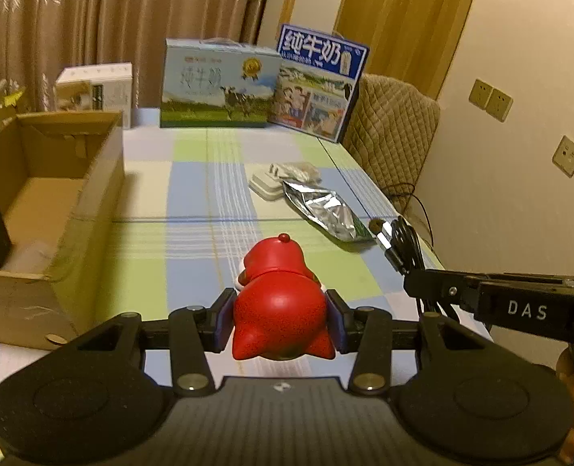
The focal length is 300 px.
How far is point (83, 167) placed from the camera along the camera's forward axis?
42.4cm

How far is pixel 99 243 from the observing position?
0.316 meters

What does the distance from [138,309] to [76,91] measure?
1.632 ft

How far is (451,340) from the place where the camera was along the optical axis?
0.258 ft

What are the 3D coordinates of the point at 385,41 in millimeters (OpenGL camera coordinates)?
(306, 585, -752)

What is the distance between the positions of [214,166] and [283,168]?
135mm

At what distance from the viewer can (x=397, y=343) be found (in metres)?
0.093

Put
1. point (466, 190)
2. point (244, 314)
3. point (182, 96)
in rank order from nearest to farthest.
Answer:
point (244, 314) < point (182, 96) < point (466, 190)

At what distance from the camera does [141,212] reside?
42.5cm

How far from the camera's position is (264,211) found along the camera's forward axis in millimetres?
501

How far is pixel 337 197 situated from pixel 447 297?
355mm

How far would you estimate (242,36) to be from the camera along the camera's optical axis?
4.245 feet

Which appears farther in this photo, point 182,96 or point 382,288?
point 182,96

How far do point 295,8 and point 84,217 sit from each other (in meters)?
1.046

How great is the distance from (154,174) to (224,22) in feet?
3.896

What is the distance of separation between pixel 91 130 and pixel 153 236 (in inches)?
8.17

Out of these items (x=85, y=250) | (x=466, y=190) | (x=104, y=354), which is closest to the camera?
(x=104, y=354)

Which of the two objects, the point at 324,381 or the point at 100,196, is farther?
the point at 100,196

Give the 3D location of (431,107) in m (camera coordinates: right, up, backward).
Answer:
(0.524, 0.447, -0.926)

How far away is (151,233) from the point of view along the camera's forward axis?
40.0 centimetres

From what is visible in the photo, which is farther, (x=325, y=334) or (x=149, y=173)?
(x=149, y=173)

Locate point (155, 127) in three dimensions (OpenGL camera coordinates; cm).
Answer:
(-31.0, 24.6, -62.8)

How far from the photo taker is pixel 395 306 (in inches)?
16.04
